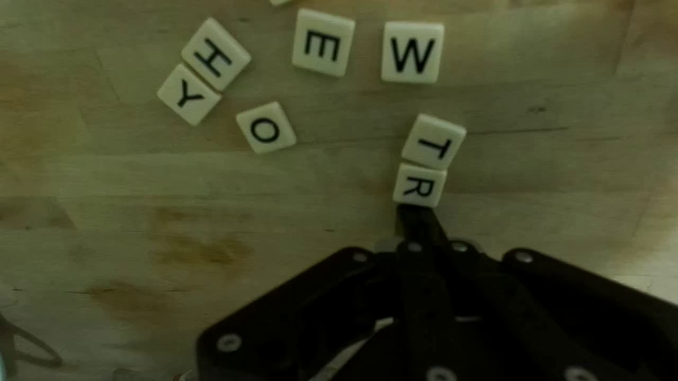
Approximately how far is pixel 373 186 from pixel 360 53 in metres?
0.056

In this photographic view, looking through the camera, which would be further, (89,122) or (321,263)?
(89,122)

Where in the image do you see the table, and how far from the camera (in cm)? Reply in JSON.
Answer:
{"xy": [550, 212], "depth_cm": 16.1}

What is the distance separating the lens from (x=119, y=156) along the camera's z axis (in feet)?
0.584

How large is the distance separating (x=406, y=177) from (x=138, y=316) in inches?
8.38

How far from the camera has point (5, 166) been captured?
0.193 meters

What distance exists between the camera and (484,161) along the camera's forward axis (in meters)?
0.152

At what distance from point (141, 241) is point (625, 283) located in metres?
0.242

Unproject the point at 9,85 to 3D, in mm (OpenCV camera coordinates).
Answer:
(-140, -45, 164)

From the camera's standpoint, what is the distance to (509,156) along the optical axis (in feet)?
0.488

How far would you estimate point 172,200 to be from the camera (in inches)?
7.47

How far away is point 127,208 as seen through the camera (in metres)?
0.198

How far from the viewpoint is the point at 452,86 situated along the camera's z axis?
0.136 m

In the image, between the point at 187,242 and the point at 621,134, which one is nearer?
the point at 621,134

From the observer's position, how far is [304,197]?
17.6 cm

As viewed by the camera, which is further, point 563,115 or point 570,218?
point 570,218

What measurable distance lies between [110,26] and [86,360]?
0.289 metres

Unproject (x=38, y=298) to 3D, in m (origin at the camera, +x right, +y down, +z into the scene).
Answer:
(-0.207, 0.073, 0.266)
